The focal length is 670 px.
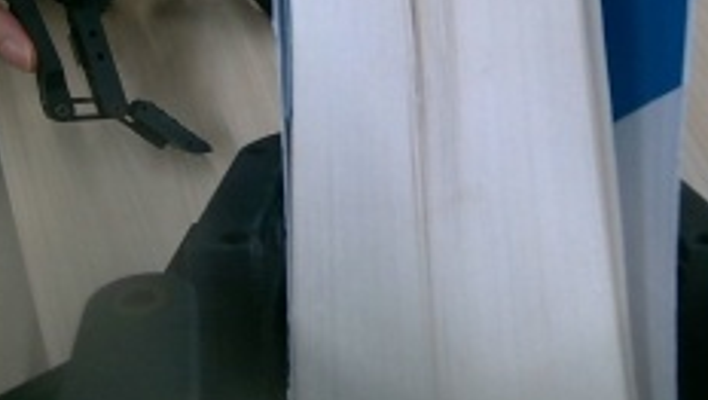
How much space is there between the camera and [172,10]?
1.173 feet

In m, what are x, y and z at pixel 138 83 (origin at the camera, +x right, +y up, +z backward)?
(-0.112, 0.061, -0.348)

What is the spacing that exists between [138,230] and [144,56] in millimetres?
94

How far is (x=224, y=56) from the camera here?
1.144ft

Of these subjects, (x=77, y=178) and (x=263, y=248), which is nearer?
(x=263, y=248)

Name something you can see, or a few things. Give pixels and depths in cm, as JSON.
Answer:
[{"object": "page block", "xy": [444, 160], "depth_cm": 6.7}]

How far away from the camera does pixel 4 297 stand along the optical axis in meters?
0.407

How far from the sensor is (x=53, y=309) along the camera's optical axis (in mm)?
321

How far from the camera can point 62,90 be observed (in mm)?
280

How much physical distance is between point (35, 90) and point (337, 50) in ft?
1.084

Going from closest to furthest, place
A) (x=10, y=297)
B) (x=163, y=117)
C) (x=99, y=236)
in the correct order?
(x=163, y=117) < (x=99, y=236) < (x=10, y=297)

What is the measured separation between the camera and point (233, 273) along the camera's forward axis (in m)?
0.076

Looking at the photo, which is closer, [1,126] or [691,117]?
[691,117]

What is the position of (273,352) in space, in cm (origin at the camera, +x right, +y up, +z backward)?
(-0.9, -1.7, -7.8)

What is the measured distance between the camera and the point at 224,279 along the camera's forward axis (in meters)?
0.076

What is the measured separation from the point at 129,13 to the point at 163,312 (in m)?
0.329

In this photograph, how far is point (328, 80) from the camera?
0.223ft
